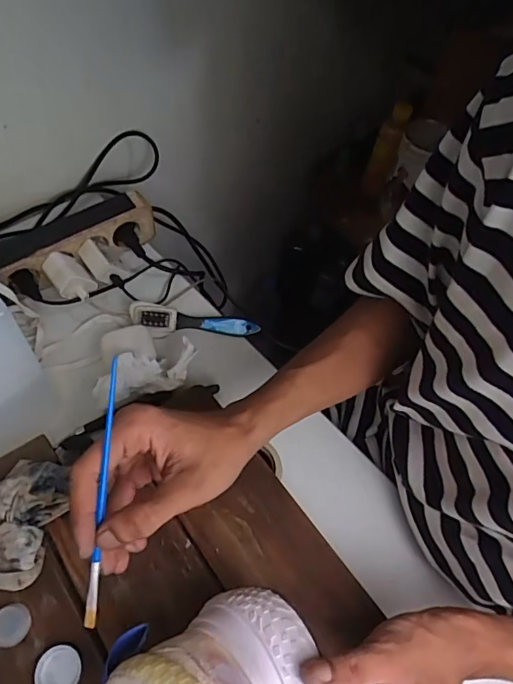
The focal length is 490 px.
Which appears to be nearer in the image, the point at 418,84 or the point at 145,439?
the point at 145,439

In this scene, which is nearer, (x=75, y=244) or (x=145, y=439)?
(x=145, y=439)

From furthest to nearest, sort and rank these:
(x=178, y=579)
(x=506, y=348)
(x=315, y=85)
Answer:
1. (x=315, y=85)
2. (x=178, y=579)
3. (x=506, y=348)

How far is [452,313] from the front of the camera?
0.337 metres

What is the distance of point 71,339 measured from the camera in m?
0.553

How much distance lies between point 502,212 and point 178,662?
1.033 feet

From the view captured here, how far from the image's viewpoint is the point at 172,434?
313 millimetres

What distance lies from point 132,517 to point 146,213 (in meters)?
0.419

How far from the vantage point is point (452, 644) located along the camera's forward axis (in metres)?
0.320

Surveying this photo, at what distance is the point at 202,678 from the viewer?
0.887ft

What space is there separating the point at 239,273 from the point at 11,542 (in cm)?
88.0

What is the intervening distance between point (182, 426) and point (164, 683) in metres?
0.141

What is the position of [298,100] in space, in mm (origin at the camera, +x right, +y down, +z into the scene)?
(80, -453, 916)

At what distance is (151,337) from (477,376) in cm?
35.3

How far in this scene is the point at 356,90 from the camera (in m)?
0.945

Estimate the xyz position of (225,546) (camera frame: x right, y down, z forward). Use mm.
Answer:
(-26, 168, 400)

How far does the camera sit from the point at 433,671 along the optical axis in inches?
12.08

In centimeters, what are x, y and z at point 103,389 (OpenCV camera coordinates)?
(-14.8, 4.6, 47.1)

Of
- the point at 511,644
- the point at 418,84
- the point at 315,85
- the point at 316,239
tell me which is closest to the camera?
the point at 511,644

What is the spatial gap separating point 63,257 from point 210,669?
0.450 metres

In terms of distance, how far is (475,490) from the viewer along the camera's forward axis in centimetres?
35.1

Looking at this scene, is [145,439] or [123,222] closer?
[145,439]

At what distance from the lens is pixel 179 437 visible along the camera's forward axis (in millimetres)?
315
